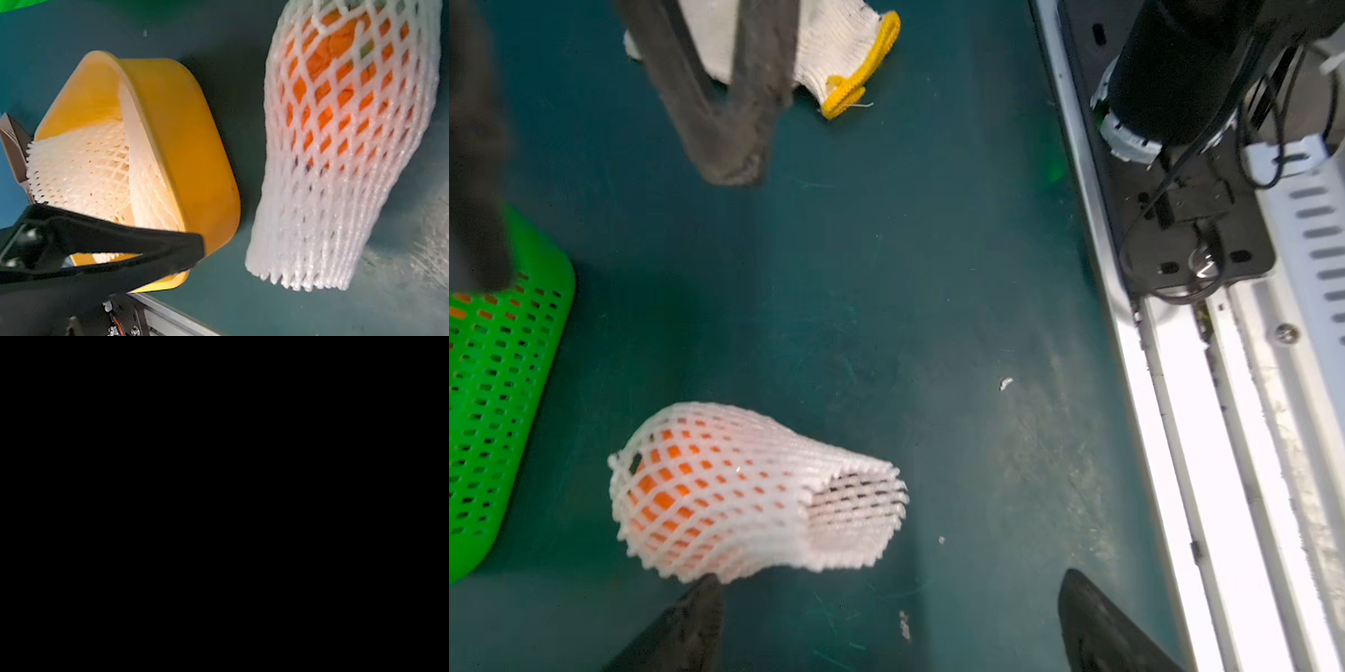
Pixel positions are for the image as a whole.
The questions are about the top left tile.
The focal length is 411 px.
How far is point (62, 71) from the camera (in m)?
0.480
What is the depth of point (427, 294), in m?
0.228
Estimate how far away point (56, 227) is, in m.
0.168
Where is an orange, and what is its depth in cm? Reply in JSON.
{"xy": [341, 47], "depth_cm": 15.7}
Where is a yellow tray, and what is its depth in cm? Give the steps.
Position in the image: (195, 144)
Opposite edges: (71, 76), (237, 188)
Apparent size = √((237 - 71)² + (188 - 76)²) = 200 px
Real size ≈ 14.6 cm
Depth = focal length × real size / apparent size = 411 × 14.6 / 200 = 30.0 cm
